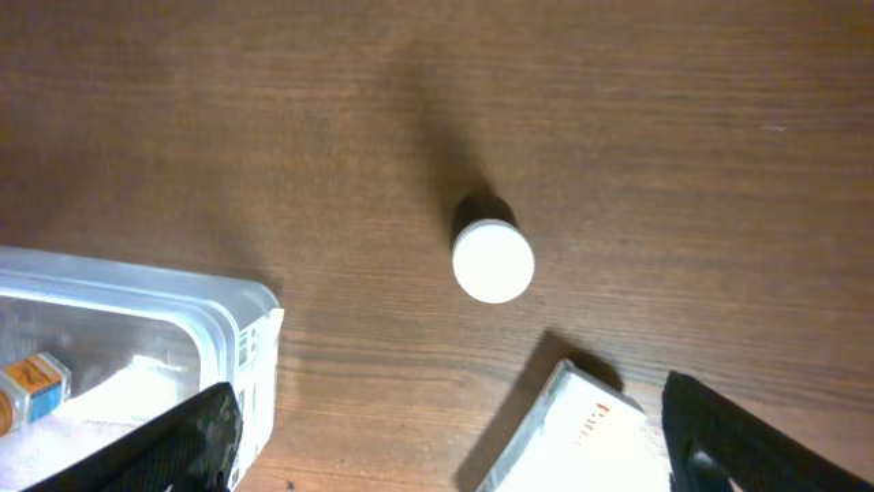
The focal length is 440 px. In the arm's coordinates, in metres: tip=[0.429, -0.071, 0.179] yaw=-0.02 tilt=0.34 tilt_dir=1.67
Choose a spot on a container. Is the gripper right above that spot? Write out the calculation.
Container: pixel (156, 332)
Where the gripper would land: (446, 271)
Error right in the picture ≈ -0.195 m
Error up in the picture ≈ -0.046 m
Picture right, in the arm's axes = (cos(yaw), sin(yaw)) = (cos(-0.02), sin(-0.02)) = (1.000, -0.020)
Picture up, in the arm's axes = (-sin(yaw), cos(yaw)) = (0.020, 1.000)
Move = error right × picture right + error up × picture up = -0.195 × (1.000, -0.020) + (-0.046) × (0.020, 1.000) = (-0.196, -0.042) m
New position = tip + move = (0.429, -0.071) + (-0.196, -0.042) = (0.233, -0.113) m
Distance to move = √((-0.196)² + (-0.042)²) = 0.200 m
Lined up (within 0.02 m)? 0.200 ≥ 0.02, so no
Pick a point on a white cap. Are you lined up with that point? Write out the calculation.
White cap: pixel (493, 254)
Where the gripper would land: (446, 271)
Error right in the picture ≈ 0.020 m
Error up in the picture ≈ 0.023 m
Picture right, in the arm's axes = (cos(yaw), sin(yaw)) = (cos(-0.02), sin(-0.02)) = (1.000, -0.020)
Picture up, in the arm's axes = (-sin(yaw), cos(yaw)) = (0.020, 1.000)
Move = error right × picture right + error up × picture up = 0.020 × (1.000, -0.020) + 0.023 × (0.020, 1.000) = (0.020, 0.023) m
New position = tip + move = (0.429, -0.071) + (0.020, 0.023) = (0.449, -0.048) m
Distance to move = √(0.020² + 0.023²) = 0.030 m
Lined up (within 0.02 m)? 0.030 ≥ 0.02, so no
